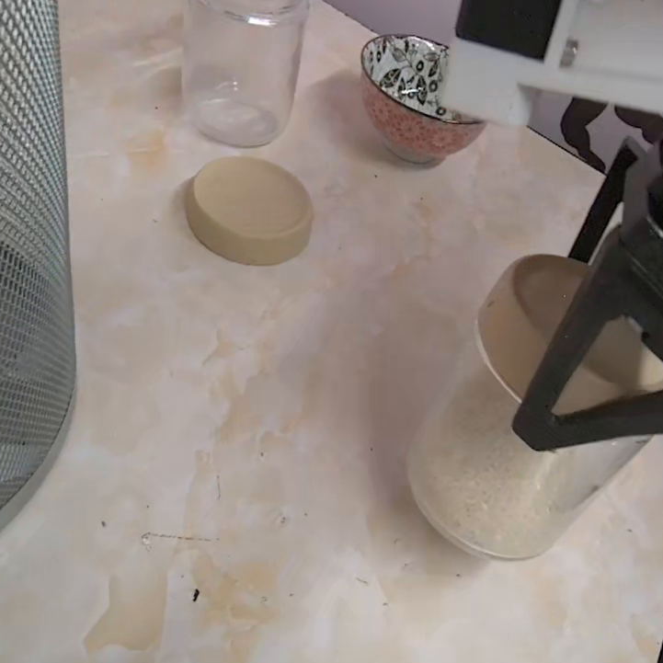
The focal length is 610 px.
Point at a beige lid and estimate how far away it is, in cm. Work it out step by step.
Position in the image: (249, 206)
Edges: (185, 200), (312, 221)
Span in the image = sqrt((312 - 185)**2 + (221 - 200)**2) = 129 px
Real span ~ 8.0 cm
Depth = focal length * real span / span in the image = 610 * 8.0 / 129 = 37.8 cm
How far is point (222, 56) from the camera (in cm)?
41.8
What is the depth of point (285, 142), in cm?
46.6
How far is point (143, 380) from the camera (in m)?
0.320
